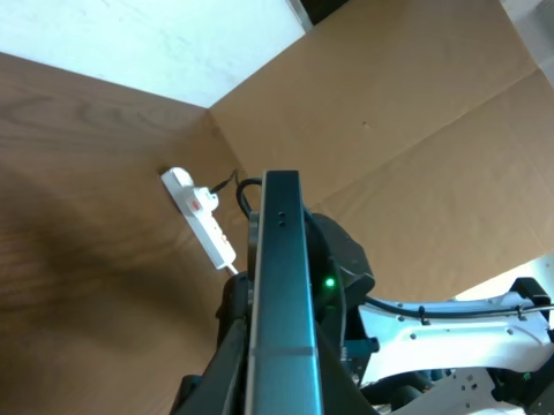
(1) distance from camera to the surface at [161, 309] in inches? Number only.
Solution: 20.9
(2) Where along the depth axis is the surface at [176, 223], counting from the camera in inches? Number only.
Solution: 26.8
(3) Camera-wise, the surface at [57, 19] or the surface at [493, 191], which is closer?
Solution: surface at [57, 19]
